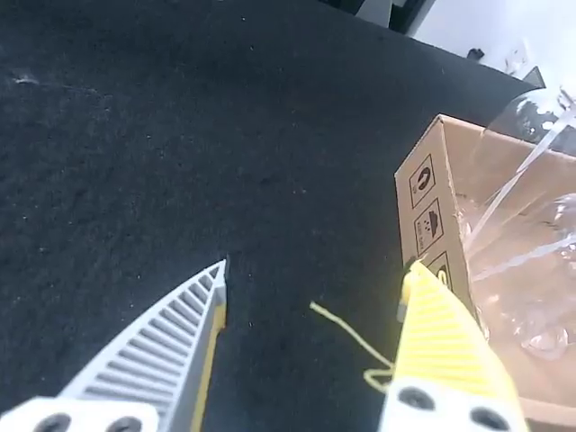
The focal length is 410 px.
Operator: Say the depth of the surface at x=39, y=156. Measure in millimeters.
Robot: 213
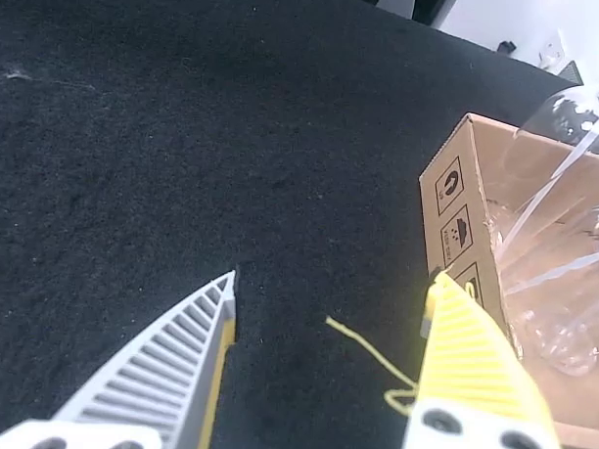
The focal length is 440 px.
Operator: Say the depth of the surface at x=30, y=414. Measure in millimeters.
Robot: 151
